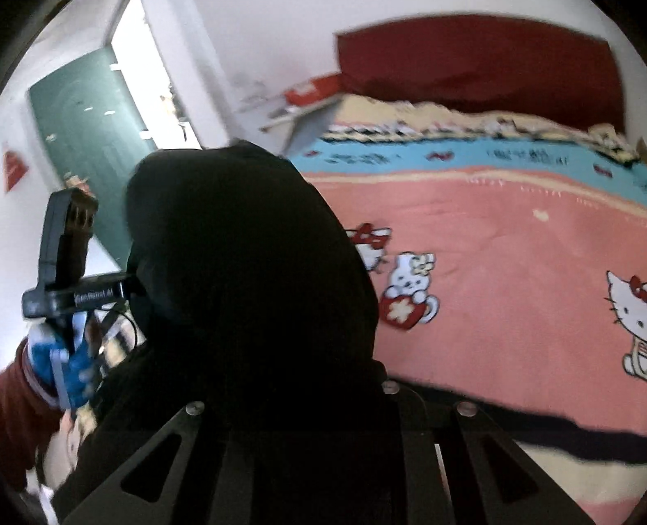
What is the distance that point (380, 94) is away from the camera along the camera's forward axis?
1034 mm

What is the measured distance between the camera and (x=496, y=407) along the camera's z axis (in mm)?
186

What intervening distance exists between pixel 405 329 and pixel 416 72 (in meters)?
1.163

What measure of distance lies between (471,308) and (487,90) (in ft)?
3.450

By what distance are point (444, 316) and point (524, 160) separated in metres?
0.569

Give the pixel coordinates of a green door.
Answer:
[91,130]

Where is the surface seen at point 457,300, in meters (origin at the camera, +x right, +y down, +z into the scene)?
(0.178, 0.049, 0.303)

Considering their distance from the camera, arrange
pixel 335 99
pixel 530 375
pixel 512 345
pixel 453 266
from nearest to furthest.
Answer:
pixel 530 375 < pixel 512 345 < pixel 453 266 < pixel 335 99

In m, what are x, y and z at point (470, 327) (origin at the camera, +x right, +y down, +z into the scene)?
(0.181, 0.079, 0.267)

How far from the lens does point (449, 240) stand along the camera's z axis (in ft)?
1.252

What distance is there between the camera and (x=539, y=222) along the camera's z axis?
0.336m

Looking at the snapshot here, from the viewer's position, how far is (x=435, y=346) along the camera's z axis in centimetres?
27.1

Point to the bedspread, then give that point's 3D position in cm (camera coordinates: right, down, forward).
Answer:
[509,281], at (26.2, 2.4, 28.7)

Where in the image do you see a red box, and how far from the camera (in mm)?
(313, 90), 1073 mm

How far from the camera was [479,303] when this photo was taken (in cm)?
28.5

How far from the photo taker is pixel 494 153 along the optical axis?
0.557 m

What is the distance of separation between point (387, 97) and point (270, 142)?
64.4 cm

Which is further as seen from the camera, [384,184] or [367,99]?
[367,99]

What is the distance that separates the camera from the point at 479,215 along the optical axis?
40.2 centimetres

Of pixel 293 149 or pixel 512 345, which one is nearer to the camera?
pixel 512 345
